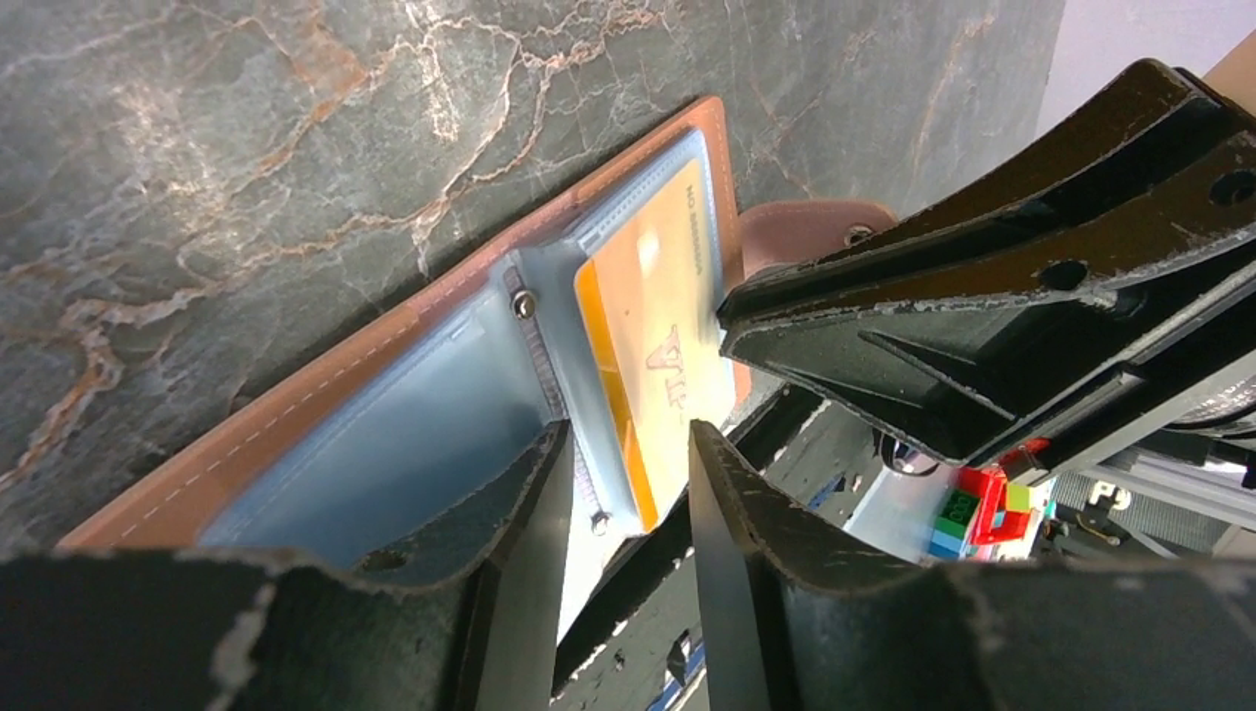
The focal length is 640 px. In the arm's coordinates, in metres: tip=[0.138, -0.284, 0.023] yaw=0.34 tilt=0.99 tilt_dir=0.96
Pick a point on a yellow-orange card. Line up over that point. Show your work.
Yellow-orange card: pixel (647, 277)
Where the gripper would land: (617, 432)
Gap right in the picture ≈ 0.012 m
Gap up in the picture ≈ 0.035 m
Picture right, in the arm's axes = (cos(yaw), sin(yaw)) = (cos(0.34), sin(0.34)) = (0.943, 0.333)
Picture up, in the arm's axes = (-sin(yaw), cos(yaw)) = (-0.333, 0.943)
Move = gap right × picture right + gap up × picture up = 0.012 × (0.943, 0.333) + 0.035 × (-0.333, 0.943) = (0.000, 0.037) m
Goal = tip + move = (0.138, -0.284) + (0.000, 0.037) = (0.138, -0.247) m
Distance to move = √(0.000² + 0.037²) = 0.037 m
Already lined up (within 0.02 m)? 0.037 ≥ 0.02, so no
